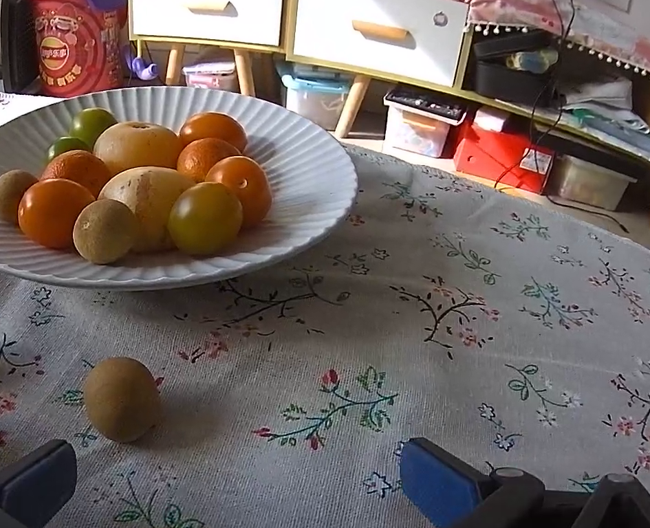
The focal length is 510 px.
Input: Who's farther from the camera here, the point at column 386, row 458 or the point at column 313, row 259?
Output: the point at column 313, row 259
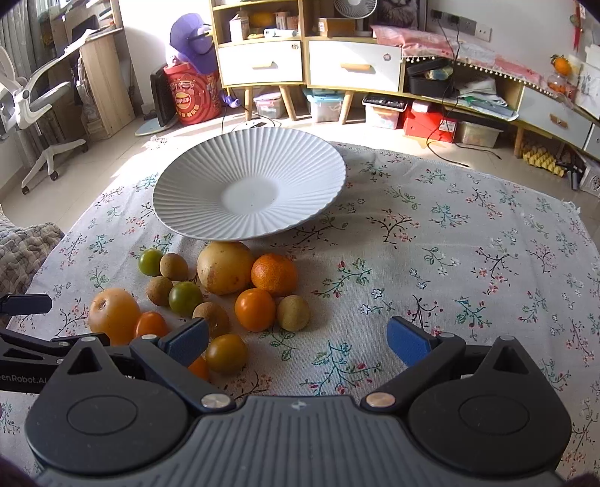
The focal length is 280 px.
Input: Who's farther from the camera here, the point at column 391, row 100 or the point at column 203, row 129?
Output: the point at column 203, row 129
